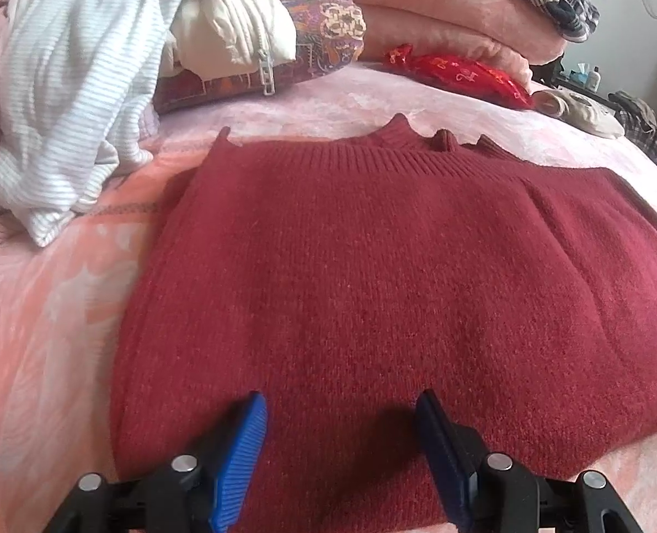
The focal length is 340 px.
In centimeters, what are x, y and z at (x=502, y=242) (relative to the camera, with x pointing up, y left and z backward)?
(1.6, -10.2, -18.0)

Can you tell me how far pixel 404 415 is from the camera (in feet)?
0.385

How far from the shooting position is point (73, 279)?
0.197 m

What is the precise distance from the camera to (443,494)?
7.3 centimetres

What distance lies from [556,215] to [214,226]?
0.232 m

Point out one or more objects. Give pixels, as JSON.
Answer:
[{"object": "pink blanket", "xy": [10, 354]}]

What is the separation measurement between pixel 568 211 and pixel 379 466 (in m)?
0.233

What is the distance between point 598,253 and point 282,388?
0.743 feet

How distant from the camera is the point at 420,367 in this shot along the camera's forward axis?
0.130 m

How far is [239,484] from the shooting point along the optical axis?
7.6cm

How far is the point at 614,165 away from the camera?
40.2 centimetres

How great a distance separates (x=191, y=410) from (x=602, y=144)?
755 millimetres

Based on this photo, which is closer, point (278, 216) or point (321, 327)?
point (321, 327)

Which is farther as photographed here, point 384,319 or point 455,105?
point 455,105

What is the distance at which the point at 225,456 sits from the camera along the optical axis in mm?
76

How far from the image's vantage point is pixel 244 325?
141mm

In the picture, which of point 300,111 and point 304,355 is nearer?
point 304,355

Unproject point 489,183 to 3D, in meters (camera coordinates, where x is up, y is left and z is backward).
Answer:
(0.065, -0.118, -0.226)
